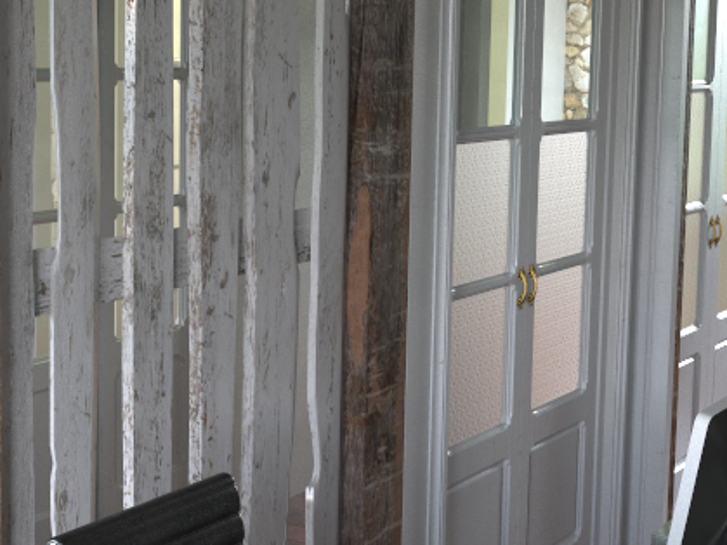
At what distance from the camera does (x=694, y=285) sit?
5.56 metres

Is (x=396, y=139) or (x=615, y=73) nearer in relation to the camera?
(x=396, y=139)

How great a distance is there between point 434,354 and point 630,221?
1200mm

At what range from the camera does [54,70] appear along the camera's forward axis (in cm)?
273

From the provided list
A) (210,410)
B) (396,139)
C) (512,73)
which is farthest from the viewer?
(512,73)

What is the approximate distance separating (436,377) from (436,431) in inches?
5.5

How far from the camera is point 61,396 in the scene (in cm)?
284

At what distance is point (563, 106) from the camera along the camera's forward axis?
447cm

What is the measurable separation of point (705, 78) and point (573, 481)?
5.28 feet

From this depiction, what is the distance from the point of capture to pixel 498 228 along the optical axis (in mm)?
4209

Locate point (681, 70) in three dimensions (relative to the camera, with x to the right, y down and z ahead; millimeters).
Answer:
(999, -638, 4752)

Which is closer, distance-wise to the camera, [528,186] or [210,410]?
[210,410]

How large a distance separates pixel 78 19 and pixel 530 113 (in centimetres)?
178

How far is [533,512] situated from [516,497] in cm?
17

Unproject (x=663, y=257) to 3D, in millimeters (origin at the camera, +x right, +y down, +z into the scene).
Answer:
(961, -46, 4863)

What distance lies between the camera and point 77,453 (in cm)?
288

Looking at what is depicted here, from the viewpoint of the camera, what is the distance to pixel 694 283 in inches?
219

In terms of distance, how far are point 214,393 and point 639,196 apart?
82.8 inches

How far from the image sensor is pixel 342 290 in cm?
359

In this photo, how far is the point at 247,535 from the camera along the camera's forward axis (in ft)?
11.0

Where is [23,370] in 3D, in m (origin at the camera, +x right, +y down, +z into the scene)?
(-0.58, 0.17, 2.75)

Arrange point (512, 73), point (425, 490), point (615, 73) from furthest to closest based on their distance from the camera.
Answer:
1. point (615, 73)
2. point (512, 73)
3. point (425, 490)

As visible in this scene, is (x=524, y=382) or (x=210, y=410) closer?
(x=210, y=410)
